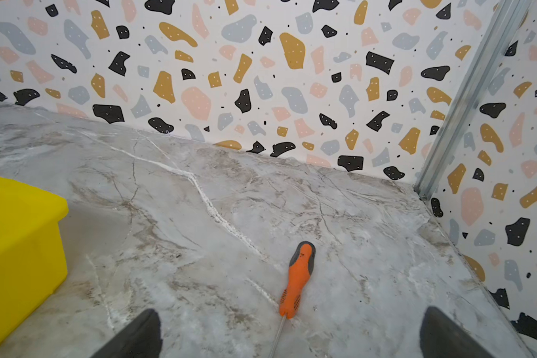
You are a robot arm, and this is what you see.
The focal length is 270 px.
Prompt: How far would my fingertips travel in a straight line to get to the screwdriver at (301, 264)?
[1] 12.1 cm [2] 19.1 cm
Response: 2

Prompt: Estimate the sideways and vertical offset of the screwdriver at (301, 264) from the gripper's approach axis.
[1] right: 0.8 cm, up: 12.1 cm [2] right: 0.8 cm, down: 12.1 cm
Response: 2

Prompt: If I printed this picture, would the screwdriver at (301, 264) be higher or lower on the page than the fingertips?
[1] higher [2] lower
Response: 1

